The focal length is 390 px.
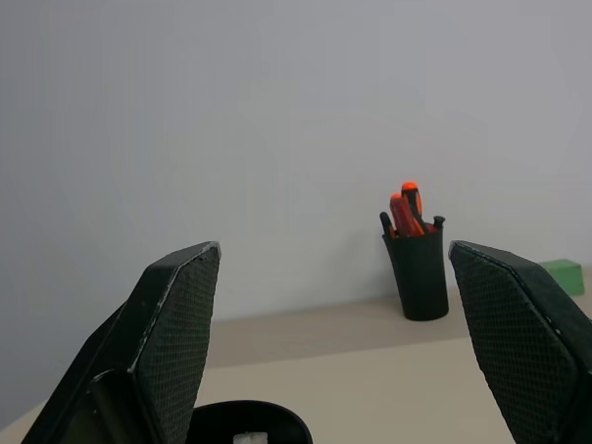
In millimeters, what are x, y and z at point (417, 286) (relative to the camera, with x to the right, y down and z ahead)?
(158, 85, 503)

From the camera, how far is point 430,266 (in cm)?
49.5

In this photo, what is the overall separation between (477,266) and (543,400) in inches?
1.18

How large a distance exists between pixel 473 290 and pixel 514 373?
0.83 inches

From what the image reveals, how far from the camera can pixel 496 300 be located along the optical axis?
0.257 feet

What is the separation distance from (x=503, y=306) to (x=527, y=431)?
0.02m

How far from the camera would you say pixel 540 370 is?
0.07 meters

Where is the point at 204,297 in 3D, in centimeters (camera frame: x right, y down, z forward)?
(-2.1, 1.8, 9.0)

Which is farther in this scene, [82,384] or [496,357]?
[496,357]

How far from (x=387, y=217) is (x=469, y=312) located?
43.1 cm

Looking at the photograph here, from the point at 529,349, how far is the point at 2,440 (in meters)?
0.53

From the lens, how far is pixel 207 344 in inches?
3.63

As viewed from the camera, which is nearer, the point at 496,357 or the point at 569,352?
the point at 569,352

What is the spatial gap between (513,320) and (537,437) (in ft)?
0.07

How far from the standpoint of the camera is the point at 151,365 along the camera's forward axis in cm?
6.2

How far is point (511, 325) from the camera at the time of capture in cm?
7.3

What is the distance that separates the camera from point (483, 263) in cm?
8.3

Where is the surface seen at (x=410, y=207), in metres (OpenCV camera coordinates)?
(0.146, -0.018, 0.494)

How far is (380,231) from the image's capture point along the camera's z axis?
60.8cm

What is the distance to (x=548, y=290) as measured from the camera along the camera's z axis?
0.07 metres
